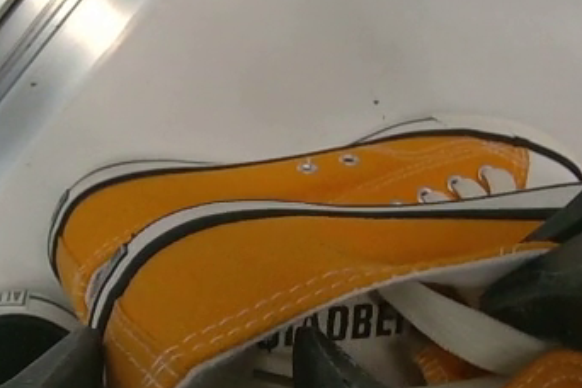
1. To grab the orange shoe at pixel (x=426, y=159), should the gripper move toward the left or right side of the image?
right
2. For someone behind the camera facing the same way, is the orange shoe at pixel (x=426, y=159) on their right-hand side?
yes
